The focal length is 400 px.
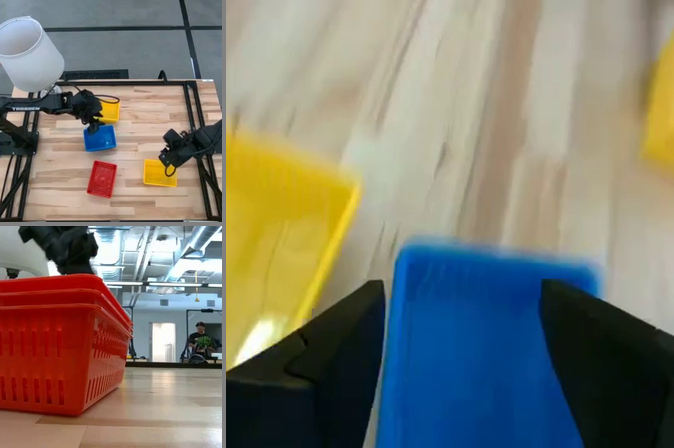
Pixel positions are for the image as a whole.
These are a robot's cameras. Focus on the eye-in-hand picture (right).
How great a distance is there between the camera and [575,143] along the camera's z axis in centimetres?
35.2

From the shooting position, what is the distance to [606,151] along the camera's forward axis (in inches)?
14.08

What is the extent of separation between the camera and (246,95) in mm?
290

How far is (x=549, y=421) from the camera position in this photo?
257mm

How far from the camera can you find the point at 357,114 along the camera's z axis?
0.31 m

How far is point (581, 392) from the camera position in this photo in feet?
0.28

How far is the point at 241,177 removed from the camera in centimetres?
24.1

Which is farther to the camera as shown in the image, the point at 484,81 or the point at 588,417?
the point at 484,81

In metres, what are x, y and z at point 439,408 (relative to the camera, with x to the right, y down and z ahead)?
(-0.007, 0.113, 0.244)

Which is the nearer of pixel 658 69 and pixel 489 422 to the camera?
pixel 489 422

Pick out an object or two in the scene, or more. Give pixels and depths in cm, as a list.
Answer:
- blue basket (478, 355): 26.2 cm

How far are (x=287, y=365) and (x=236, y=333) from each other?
202 millimetres

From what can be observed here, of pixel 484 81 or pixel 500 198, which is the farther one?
pixel 484 81

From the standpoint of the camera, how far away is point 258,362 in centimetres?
6.1

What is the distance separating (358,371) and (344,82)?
0.936 feet

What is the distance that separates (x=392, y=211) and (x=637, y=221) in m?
0.20

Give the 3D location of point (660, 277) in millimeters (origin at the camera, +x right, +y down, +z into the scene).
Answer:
(165, 42, 325)

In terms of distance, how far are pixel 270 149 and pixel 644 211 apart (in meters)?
0.29
